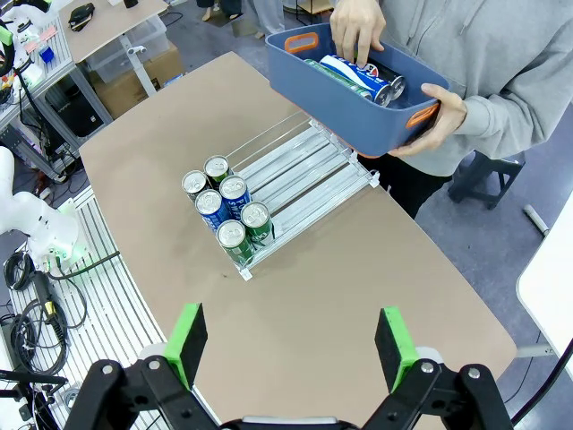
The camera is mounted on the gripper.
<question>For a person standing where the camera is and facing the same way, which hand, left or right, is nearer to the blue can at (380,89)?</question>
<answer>right</answer>
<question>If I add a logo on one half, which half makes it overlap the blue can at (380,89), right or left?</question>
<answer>right</answer>
